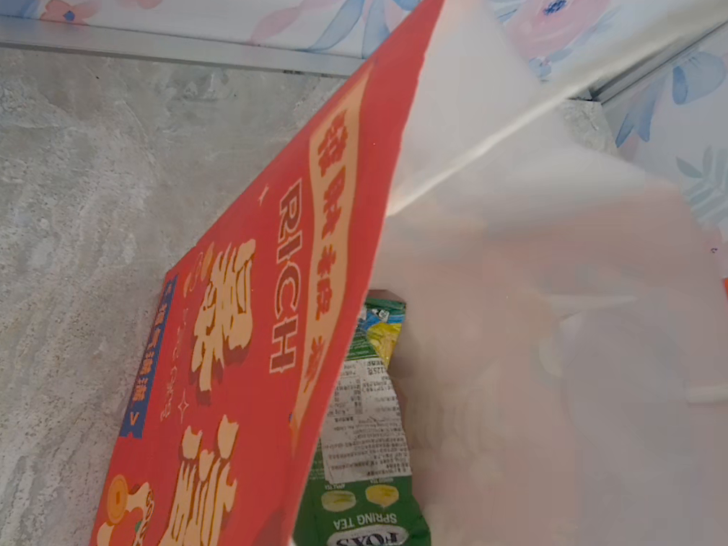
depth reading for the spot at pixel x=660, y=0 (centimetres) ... 69.6
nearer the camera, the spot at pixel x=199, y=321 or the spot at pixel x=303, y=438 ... spot at pixel x=303, y=438
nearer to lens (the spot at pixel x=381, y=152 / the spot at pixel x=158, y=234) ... spot at pixel x=381, y=152
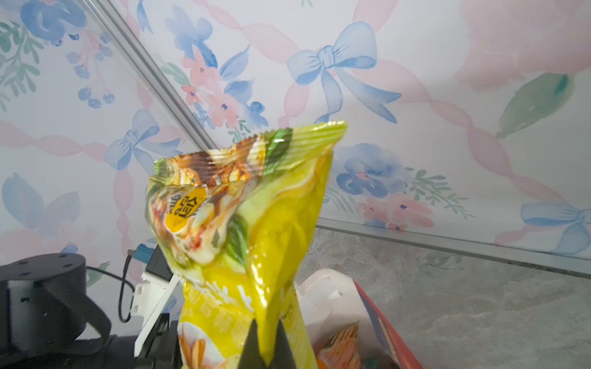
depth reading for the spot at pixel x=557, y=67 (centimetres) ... 30.7
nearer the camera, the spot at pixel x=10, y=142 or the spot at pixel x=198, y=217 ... spot at pixel x=198, y=217
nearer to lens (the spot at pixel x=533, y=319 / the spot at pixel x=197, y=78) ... spot at pixel x=533, y=319
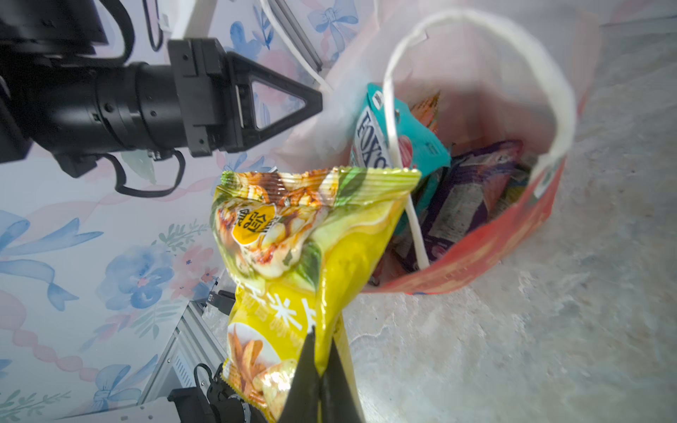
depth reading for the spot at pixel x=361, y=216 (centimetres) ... 9.7
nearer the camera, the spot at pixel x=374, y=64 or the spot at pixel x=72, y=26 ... spot at pixel x=72, y=26
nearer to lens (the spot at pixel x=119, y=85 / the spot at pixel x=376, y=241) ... spot at pixel x=376, y=241
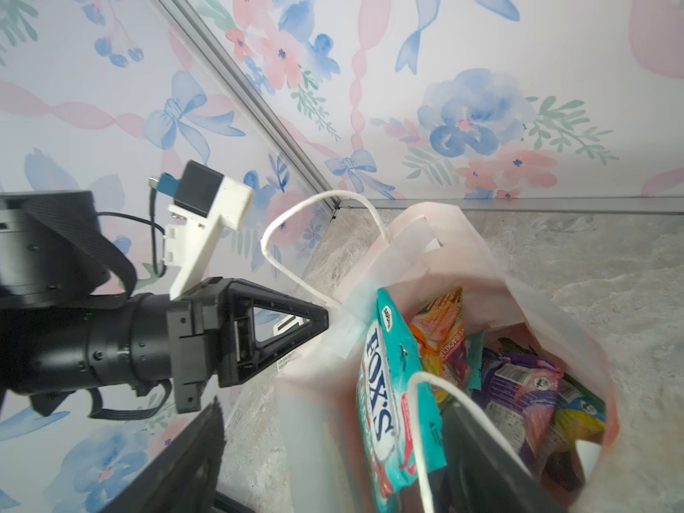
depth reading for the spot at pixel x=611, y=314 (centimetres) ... 34.4
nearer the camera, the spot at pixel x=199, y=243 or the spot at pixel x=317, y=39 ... spot at pixel x=199, y=243
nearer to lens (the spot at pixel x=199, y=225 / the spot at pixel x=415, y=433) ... spot at pixel x=415, y=433
